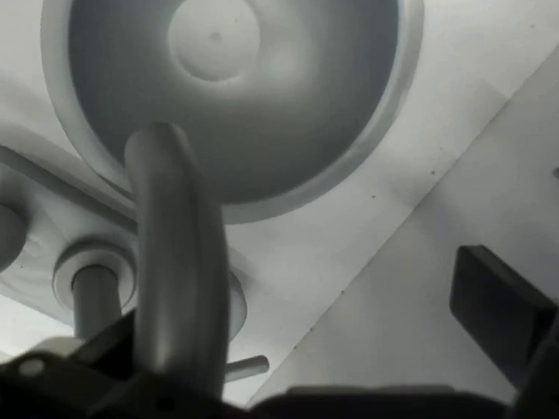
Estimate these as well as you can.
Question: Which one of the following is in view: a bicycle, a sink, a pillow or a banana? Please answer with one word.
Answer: Sink

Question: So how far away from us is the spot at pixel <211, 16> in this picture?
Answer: 10.0 in

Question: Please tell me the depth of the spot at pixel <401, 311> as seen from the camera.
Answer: 10.4 in

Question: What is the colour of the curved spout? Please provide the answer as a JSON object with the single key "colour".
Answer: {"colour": "grey"}

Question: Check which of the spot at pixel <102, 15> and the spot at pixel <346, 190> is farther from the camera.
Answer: the spot at pixel <346, 190>

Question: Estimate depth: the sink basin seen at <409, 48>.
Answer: 10.3 in

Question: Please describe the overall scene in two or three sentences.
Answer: The photo looks down on a round sink with a drain, set in a pale surface, with a curved tap spout in front of it. Other tap fittings are visible at the left, and dark parts, probably belonging to the gripper, appear along the bottom and right edges. The image is almost entirely in shades of grey.

